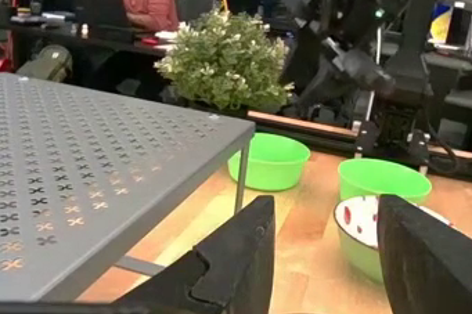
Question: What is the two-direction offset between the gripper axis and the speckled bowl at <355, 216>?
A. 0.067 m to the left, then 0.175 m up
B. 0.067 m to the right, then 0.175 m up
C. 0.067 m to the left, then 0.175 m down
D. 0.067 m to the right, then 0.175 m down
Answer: D

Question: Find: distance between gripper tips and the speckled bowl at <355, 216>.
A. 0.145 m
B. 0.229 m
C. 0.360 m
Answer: C

